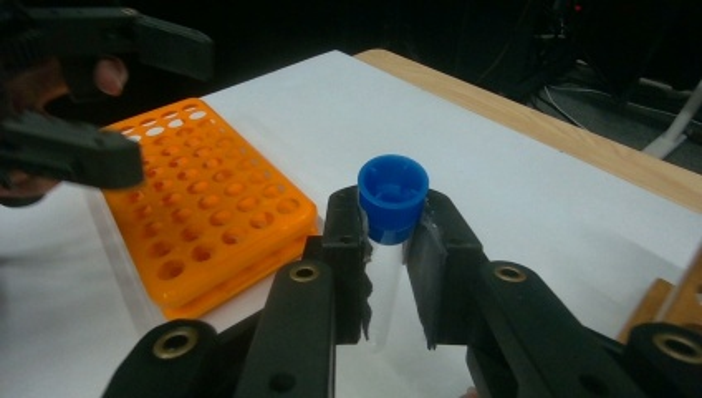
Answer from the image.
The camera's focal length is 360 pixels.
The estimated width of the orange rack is 122 mm.
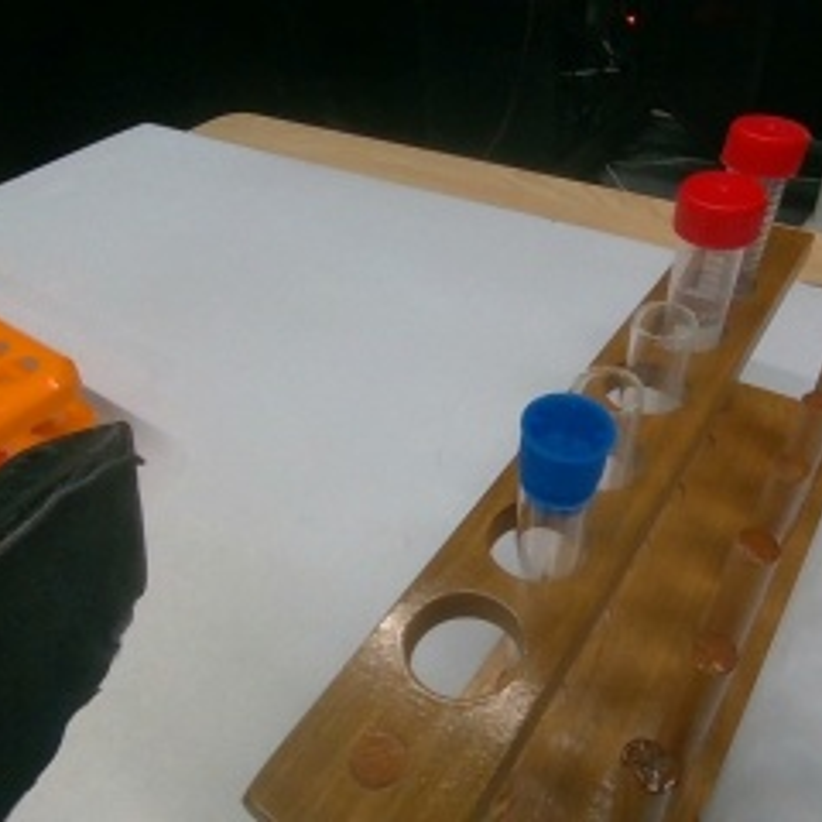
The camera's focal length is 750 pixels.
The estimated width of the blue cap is 14 mm.
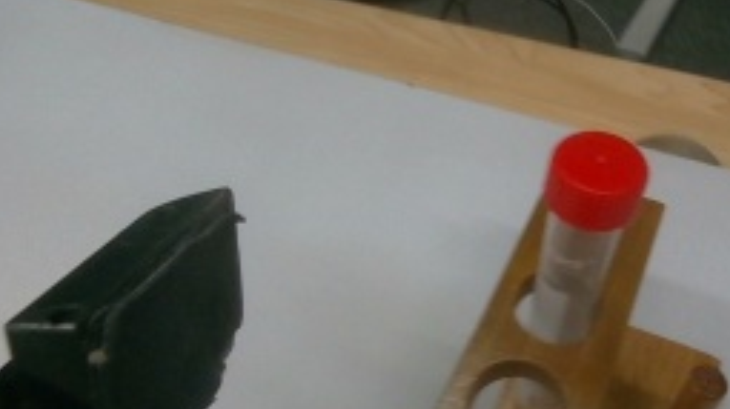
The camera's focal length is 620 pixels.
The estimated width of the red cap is 18 mm.
